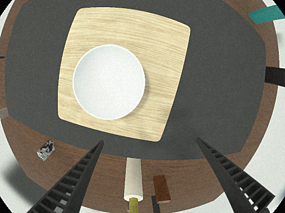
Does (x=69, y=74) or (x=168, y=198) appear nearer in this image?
(x=69, y=74)

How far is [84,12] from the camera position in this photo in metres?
0.17

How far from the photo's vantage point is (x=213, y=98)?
253 mm

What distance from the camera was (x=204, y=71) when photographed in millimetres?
230

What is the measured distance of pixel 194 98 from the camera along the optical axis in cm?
24.9

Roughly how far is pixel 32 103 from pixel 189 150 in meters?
0.56

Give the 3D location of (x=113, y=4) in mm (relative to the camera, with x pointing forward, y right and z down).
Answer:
(167, -72, -257)

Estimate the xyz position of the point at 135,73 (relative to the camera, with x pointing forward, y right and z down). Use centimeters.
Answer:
(20.4, -1.4, -6.7)

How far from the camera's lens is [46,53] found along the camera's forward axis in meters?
0.18

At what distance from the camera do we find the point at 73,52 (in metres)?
0.20

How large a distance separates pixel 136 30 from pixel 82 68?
0.481 feet

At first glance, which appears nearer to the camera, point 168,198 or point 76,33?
point 76,33

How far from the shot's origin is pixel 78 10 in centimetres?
15.9

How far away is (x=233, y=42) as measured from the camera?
0.20 m

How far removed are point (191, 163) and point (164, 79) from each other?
1860mm

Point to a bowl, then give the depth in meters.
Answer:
(108, 82), 0.222 meters

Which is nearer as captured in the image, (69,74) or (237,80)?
(69,74)

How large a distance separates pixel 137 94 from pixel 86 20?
0.24m
